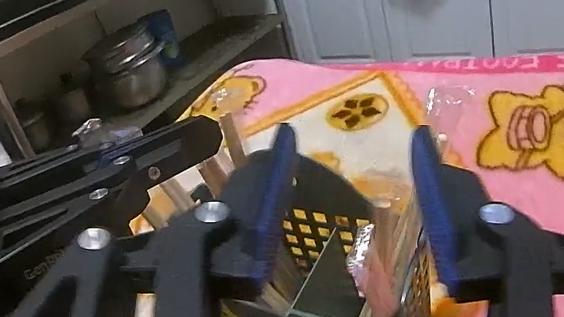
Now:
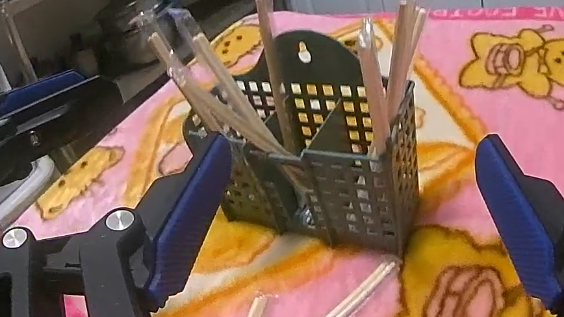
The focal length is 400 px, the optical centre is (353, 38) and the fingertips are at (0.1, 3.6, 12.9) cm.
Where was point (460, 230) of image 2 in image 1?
out of view
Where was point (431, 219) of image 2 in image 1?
out of view
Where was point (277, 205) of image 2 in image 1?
out of view
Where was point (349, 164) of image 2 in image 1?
out of view
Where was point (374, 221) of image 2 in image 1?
out of view
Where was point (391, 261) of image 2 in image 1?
out of view
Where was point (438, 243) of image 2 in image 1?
out of view
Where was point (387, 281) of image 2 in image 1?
out of view
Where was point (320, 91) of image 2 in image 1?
[310, 217]
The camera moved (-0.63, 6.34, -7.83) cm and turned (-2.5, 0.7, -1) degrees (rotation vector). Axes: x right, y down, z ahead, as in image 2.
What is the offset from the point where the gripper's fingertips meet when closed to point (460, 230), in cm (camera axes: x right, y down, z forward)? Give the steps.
Same point in image 1: out of view, so can't triangulate
Depth by eye ≈ 27.9 cm
Right of the camera ≈ 8.4 cm
Down from the camera ≈ 15.0 cm
Offset = (right, down, depth) - fingertips = (8.4, 15.0, 27.9) - (0.1, 3.6, 12.9) = (8.3, 11.4, 15.0) cm
Between the fingers? no
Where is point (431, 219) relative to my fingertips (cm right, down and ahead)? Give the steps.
Same point in image 1: out of view, so can't triangulate
Depth by eye ≈ 30.8 cm
Right of the camera ≈ 6.6 cm
Down from the camera ≈ 15.2 cm
Offset = (right, down, depth) - fingertips = (6.6, 15.2, 30.8) - (0.1, 3.6, 12.9) = (6.5, 11.6, 17.9) cm
Between the fingers? no
